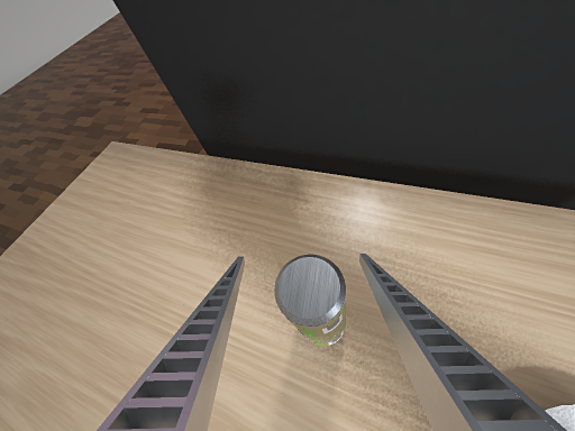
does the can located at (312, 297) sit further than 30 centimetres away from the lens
No
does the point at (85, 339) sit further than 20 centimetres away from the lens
Yes
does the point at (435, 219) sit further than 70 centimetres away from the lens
No
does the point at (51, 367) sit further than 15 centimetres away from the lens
Yes
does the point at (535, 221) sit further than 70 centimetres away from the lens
No
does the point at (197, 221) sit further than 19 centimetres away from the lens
Yes
